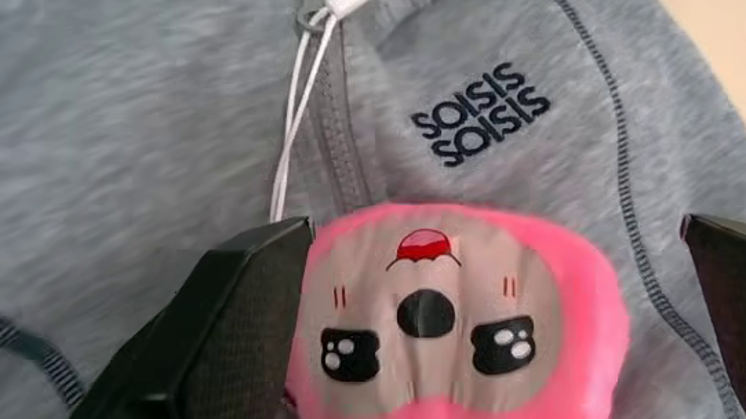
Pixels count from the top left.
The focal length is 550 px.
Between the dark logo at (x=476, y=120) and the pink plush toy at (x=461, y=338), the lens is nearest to the pink plush toy.
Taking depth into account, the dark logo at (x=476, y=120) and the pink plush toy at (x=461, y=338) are 7 centimetres apart.
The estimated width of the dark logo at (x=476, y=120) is 2 centimetres.
